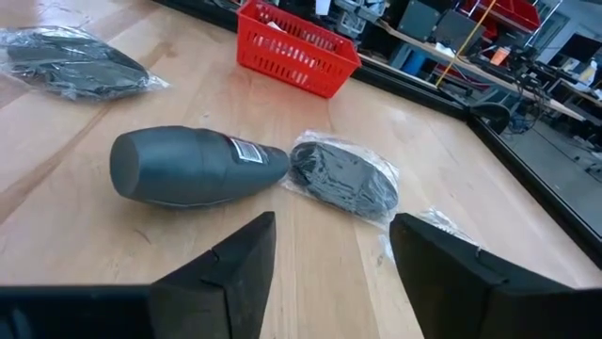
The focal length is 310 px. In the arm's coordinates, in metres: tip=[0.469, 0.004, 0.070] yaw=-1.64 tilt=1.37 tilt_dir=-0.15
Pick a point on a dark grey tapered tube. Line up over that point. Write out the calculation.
Dark grey tapered tube: at (188, 169)
Where the gripper would land: (266, 336)
Offset right in the picture: about -0.062 m
Offset up in the picture: about 0.053 m
Picture right, in the arm's axes = (cos(yaw), sin(yaw)) = (cos(-1.64), sin(-1.64)) = (-0.069, -0.998)
Picture up, in the arm's axes = (-sin(yaw), cos(yaw)) = (0.998, -0.069)
Move = offset right * picture right + offset up * picture up = -0.062 * (-0.069, -0.998) + 0.053 * (0.998, -0.069) = (0.057, 0.058) m
Target = tip + move = (0.469, 0.004) + (0.057, 0.058) = (0.526, 0.062) m
Distance to move = sqrt(0.057^2 + 0.058^2) = 0.081 m
Lined up before moving (within 0.02 m)? 0.081 >= 0.02, so no
